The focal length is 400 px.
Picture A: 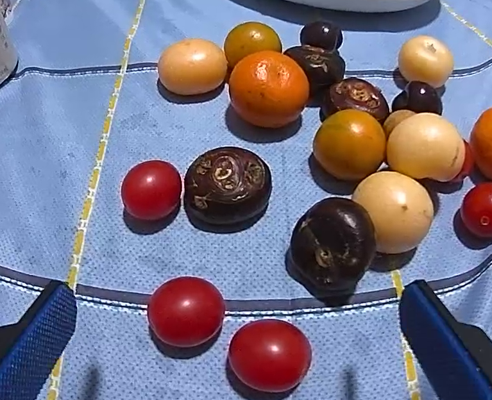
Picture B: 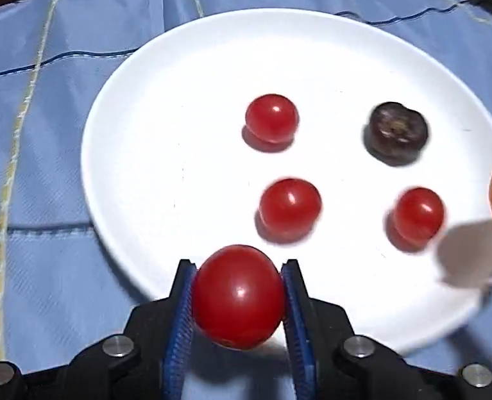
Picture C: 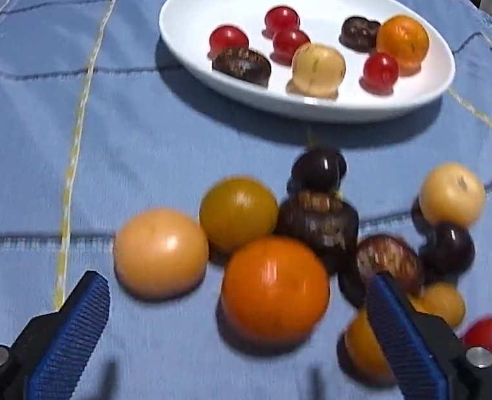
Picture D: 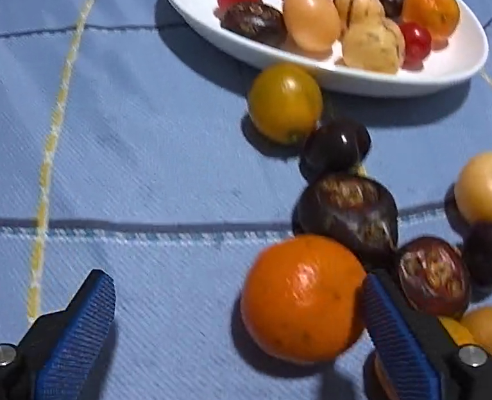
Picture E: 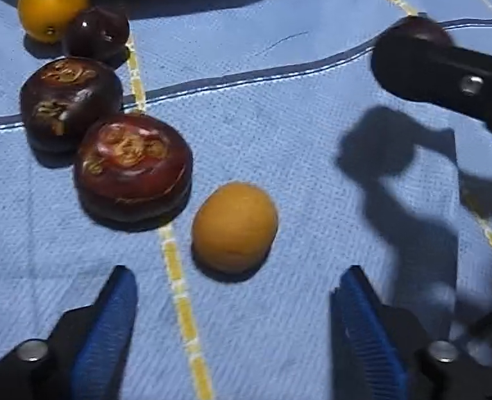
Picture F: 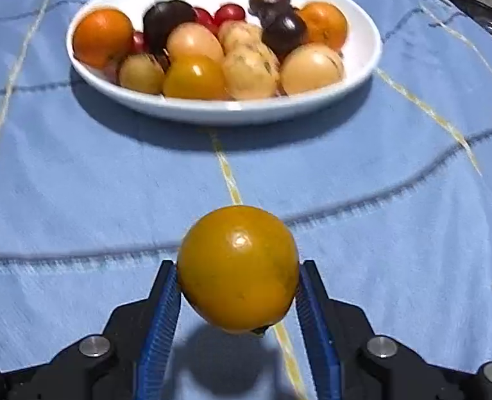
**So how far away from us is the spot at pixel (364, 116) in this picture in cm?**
27.8 cm.

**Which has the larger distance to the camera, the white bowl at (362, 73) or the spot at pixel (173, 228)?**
The white bowl at (362, 73).

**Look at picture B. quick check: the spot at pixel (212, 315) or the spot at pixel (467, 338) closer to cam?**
The spot at pixel (212, 315).

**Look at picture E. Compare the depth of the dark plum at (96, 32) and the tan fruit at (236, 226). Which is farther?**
The dark plum.

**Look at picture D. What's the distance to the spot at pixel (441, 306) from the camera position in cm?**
14.1 cm.

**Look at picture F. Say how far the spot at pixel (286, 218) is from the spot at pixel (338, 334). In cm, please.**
13.7 cm.

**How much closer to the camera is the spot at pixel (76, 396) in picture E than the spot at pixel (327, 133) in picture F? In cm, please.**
19.7 cm.

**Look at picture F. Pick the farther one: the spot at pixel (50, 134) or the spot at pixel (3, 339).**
The spot at pixel (50, 134).

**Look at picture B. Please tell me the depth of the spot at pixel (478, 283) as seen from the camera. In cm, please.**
16.4 cm.

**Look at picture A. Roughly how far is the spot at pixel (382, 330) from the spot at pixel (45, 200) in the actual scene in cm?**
18.9 cm.

